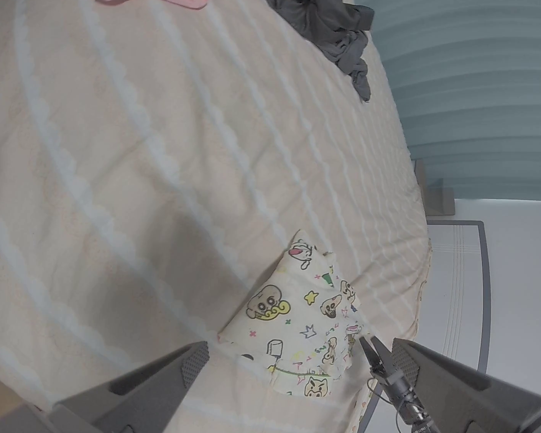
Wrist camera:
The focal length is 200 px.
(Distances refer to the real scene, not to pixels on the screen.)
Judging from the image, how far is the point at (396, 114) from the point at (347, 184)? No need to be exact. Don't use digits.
eighty centimetres
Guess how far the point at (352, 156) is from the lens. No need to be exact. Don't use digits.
forty-four centimetres
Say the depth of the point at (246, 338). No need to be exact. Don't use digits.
twenty centimetres
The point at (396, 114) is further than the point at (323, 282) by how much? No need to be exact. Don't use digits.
sixty-one centimetres
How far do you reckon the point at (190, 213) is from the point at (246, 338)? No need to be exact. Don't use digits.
fifteen centimetres
